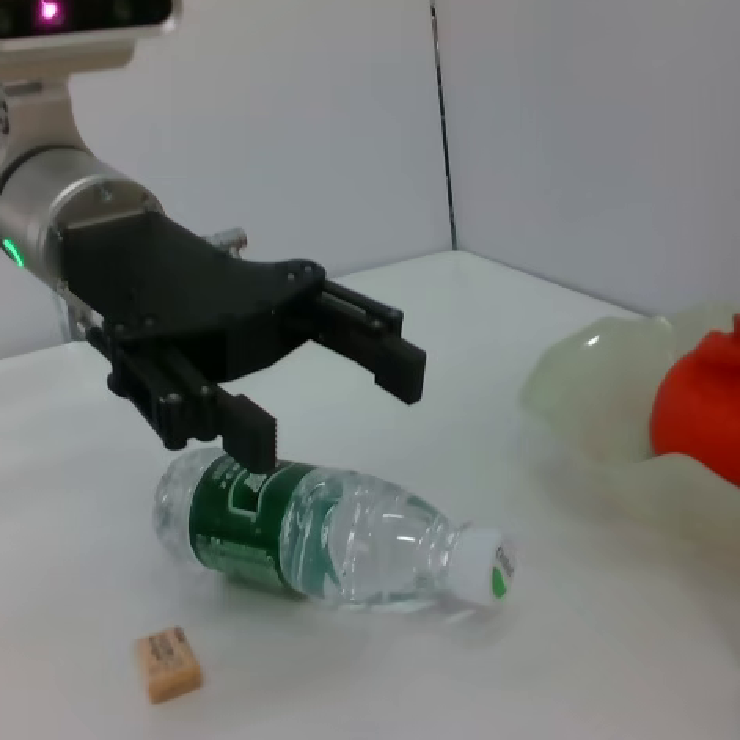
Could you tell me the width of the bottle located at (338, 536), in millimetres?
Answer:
59 millimetres
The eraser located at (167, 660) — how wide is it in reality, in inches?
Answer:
0.8 inches
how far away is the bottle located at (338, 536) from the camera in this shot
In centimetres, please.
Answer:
42.3 centimetres
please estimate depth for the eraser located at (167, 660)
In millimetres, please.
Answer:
408 millimetres
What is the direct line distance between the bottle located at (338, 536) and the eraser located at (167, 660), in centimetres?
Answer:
8.9 centimetres
